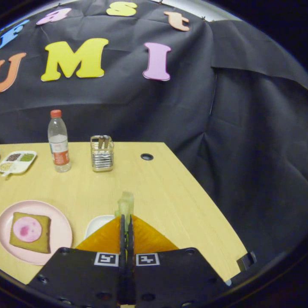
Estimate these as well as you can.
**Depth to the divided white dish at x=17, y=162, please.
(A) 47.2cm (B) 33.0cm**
(B) 33.0cm

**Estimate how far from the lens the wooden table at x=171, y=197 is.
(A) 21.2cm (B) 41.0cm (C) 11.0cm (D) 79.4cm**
(B) 41.0cm

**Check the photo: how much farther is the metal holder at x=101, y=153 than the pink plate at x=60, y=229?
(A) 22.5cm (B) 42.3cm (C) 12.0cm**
(A) 22.5cm

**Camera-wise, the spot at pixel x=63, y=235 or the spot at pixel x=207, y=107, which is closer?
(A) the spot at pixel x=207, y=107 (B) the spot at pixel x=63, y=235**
(B) the spot at pixel x=63, y=235

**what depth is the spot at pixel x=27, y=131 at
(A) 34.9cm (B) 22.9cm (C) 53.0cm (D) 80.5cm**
(C) 53.0cm

